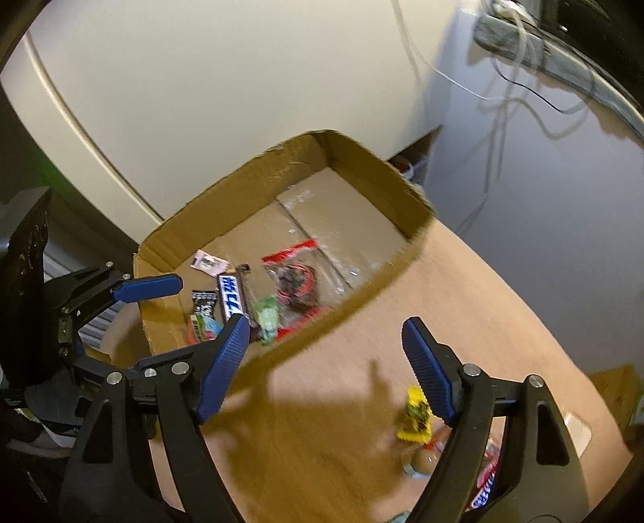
Would you say the spot at (372, 240) is behind the spot at (413, 92), depth-wise, from the camera's view? Write 1 for yes and 0 for no. 0
Would you say the spot at (398, 47) is behind the spot at (399, 262), depth-wise, from the camera's view? Write 1 for yes and 0 for no. 1
Would you say the spot at (316, 48) is behind the spot at (231, 427), depth-wise, from the camera's view? Write 1 for yes and 0 for no. 1
Find the distance between the spot at (333, 256) and the camera. ~0.240m
